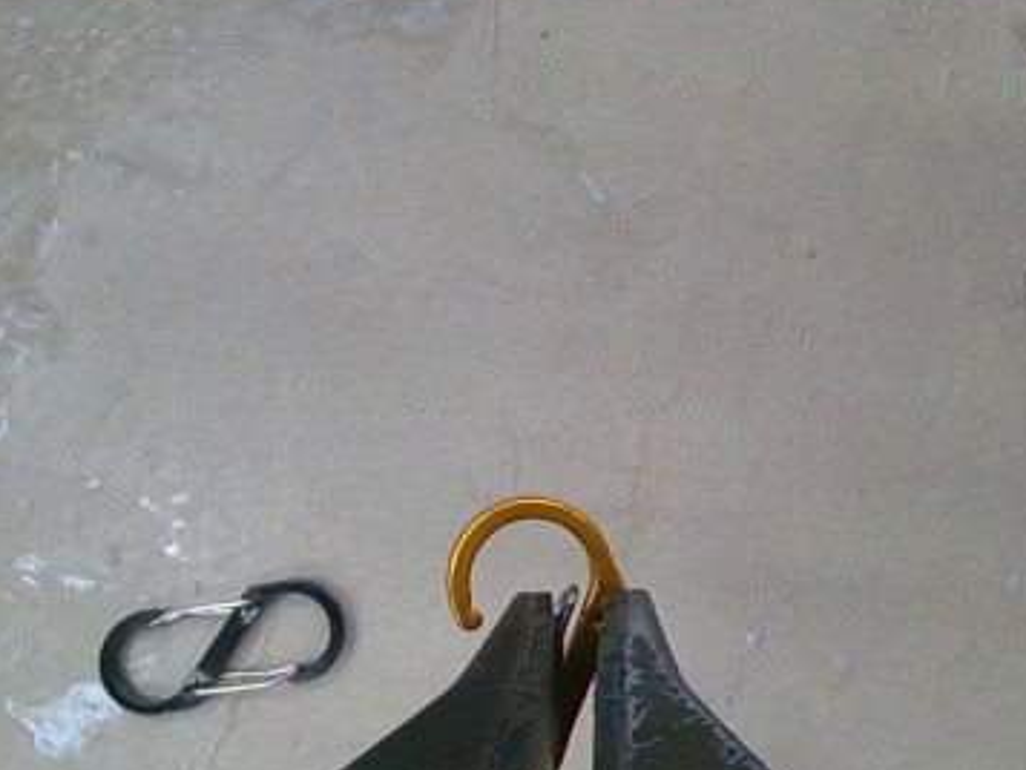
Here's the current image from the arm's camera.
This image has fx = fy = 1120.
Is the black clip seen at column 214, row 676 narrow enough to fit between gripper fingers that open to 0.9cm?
No

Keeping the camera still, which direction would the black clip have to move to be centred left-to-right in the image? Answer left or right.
right

